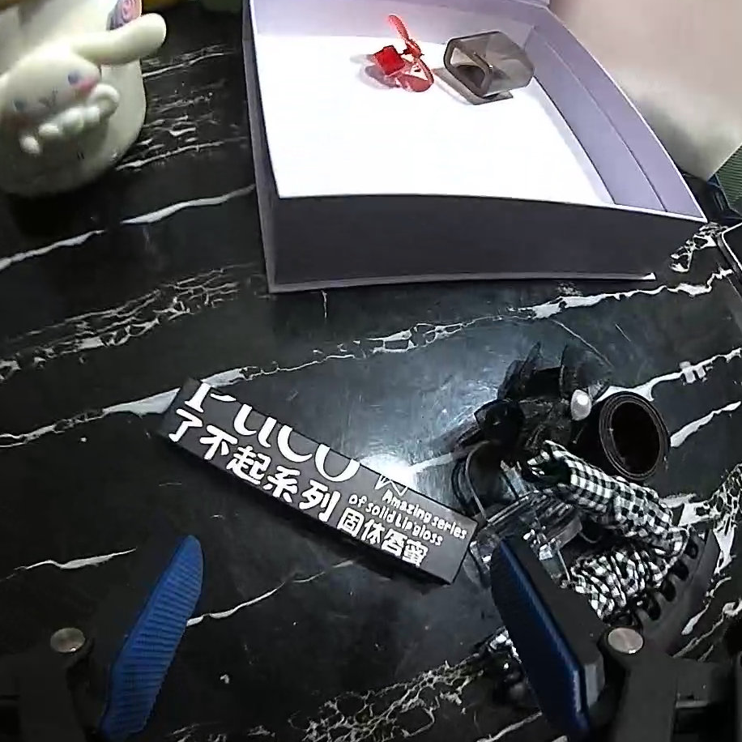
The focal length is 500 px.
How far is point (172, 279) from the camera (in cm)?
20.8
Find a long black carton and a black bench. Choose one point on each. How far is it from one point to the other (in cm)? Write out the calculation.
Long black carton: at (324, 481), depth ≈ 16.8 cm
Black bench: at (85, 380), depth ≈ 18.7 cm
Difference across the image ≈ 10.7 cm
Depth difference = 18.7 - 16.8 = 1.9 cm
Distance = √(difference across the image² + depth difference²) = √(10.7² + 1.9²) = 10.9 cm
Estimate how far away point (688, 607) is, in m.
0.172
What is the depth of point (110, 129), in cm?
19.0
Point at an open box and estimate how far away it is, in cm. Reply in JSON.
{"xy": [474, 242], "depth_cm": 20.1}
